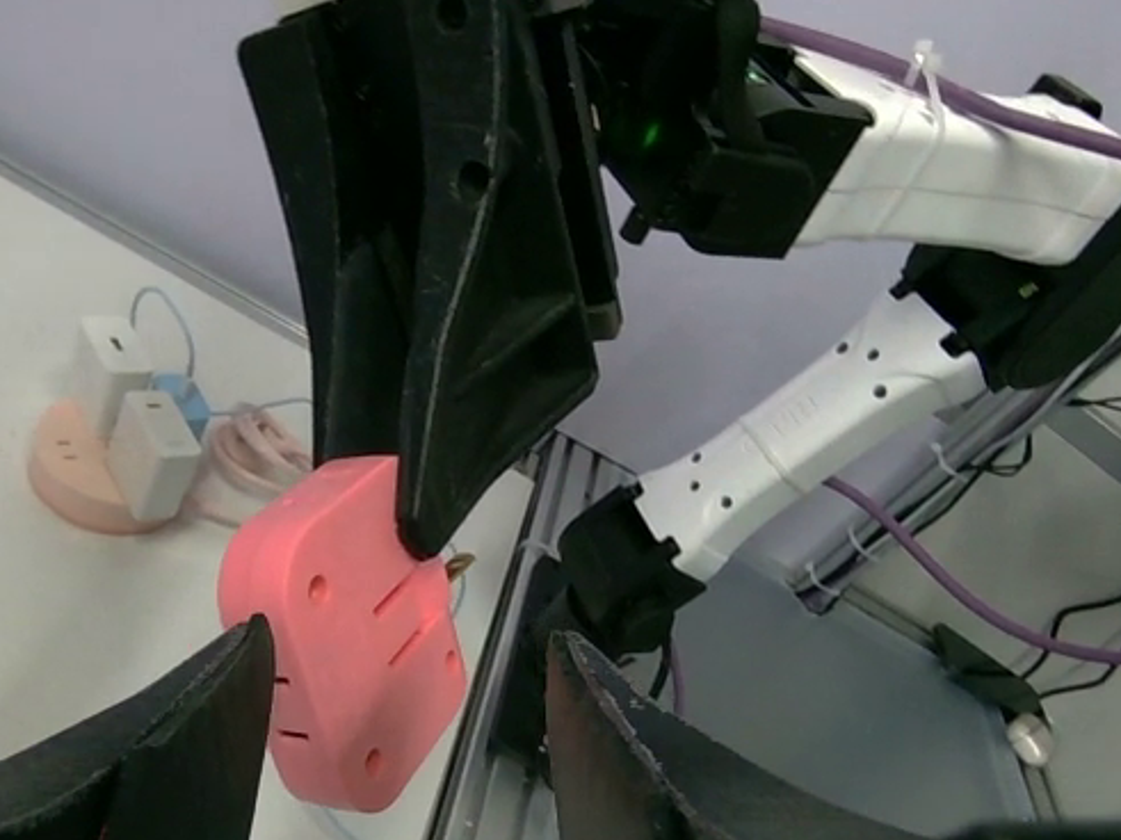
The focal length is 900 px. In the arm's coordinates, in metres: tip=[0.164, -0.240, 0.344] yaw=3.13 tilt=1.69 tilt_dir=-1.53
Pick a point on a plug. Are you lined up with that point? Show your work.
Plug: at (110, 368)
Spot straight below the gripper: (338, 754)
Offset right in the picture ~ -0.110 m
Offset up in the picture ~ 0.358 m
Picture right, in the arm's axes = (cos(yaw), sin(yaw)) = (cos(3.13), sin(3.13)) = (-1.000, 0.012)
Picture up, in the arm's axes = (-sin(yaw), cos(yaw)) = (-0.012, -1.000)
Move = offset right * picture right + offset up * picture up = -0.110 * (-1.000, 0.012) + 0.358 * (-0.012, -1.000) = (0.106, -0.359) m
Target = tip + move = (0.164, -0.240) + (0.106, -0.359) = (0.270, -0.599) m
Length of the move = sqrt(0.106**2 + (-0.359)**2) = 0.374 m
Lined up (within 0.02 m)? 0.374 >= 0.02, so no
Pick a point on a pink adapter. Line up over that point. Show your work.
Pink adapter: at (368, 658)
Spot straight below the gripper: (338, 754)
Offset right in the picture ~ 0.002 m
Offset up in the picture ~ 0.017 m
Picture right, in the arm's axes = (cos(yaw), sin(yaw)) = (cos(3.13), sin(3.13)) = (-1.000, 0.012)
Picture up, in the arm's axes = (-sin(yaw), cos(yaw)) = (-0.012, -1.000)
Move = offset right * picture right + offset up * picture up = 0.002 * (-1.000, 0.012) + 0.017 * (-0.012, -1.000) = (-0.002, -0.017) m
Target = tip + move = (0.164, -0.240) + (-0.002, -0.017) = (0.162, -0.257) m
Length of the move = sqrt((-0.002)**2 + (-0.017)**2) = 0.017 m
Lined up to begin with (within 0.02 m)? 0.017 < 0.02, so yes
